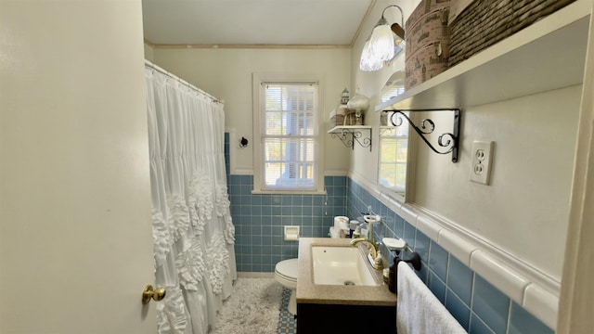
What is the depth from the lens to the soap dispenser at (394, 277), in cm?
111.8
